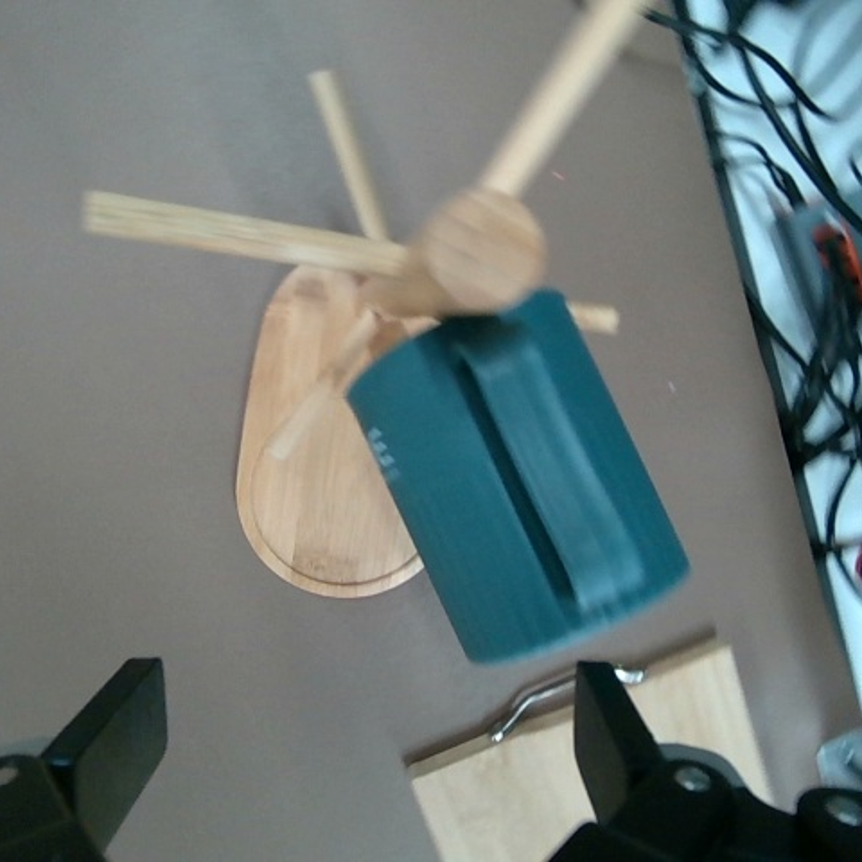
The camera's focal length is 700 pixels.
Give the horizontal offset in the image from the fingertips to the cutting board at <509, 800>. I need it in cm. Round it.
Right 8 centimetres.
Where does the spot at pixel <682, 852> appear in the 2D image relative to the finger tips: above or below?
Below.
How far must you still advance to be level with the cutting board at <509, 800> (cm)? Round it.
About 29 centimetres.
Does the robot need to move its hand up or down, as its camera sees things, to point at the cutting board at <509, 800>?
Down.
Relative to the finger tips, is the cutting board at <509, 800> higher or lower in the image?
Lower.
